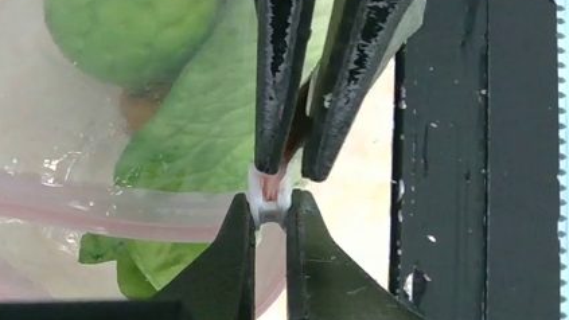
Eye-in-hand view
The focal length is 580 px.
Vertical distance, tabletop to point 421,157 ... 0 mm
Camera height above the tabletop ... 386 mm
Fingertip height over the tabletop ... 236 mm
